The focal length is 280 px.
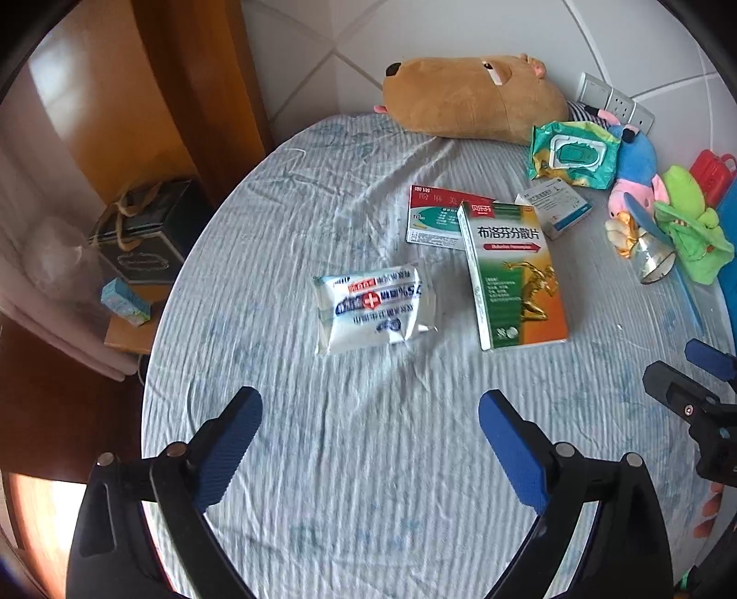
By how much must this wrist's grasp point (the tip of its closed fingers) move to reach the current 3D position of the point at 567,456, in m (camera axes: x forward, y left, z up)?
(-0.067, -0.062, -0.010)

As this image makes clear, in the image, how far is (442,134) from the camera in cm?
35.2

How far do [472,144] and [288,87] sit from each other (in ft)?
1.149

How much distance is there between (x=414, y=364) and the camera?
8.94 inches

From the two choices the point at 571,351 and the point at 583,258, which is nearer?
the point at 571,351

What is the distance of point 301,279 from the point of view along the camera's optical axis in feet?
0.874

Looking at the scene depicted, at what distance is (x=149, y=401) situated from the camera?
0.697ft

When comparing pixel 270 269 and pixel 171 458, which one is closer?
pixel 171 458

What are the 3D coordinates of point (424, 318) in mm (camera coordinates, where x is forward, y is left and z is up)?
(222, -45, -5)

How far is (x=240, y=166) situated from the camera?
43.4cm

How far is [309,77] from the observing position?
0.375 metres

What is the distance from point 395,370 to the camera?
0.225m

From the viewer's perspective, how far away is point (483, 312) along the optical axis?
0.224 metres

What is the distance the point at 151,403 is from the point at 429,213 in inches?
13.58

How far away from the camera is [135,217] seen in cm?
34.9

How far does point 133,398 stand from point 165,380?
1.029 m

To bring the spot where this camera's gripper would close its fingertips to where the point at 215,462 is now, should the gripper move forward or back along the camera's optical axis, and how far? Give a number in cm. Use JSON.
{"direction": "back", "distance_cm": 6.2}

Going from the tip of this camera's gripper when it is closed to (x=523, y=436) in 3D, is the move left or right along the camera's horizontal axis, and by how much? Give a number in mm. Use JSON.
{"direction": "right", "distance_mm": 51}

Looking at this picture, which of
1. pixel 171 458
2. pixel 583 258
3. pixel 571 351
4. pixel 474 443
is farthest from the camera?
pixel 583 258

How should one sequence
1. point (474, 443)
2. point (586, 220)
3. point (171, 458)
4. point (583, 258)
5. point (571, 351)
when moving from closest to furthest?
point (171, 458) → point (474, 443) → point (571, 351) → point (583, 258) → point (586, 220)

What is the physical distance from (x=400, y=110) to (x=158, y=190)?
43.8cm

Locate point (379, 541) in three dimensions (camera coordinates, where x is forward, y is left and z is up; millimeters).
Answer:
(165, -9, -175)

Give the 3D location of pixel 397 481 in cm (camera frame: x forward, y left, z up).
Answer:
(18.7, -2.3, -12.9)

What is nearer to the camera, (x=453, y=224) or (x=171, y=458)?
(x=171, y=458)

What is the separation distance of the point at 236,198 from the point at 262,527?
0.373 metres

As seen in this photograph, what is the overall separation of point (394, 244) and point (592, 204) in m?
0.351

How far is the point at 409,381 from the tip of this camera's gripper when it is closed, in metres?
0.099
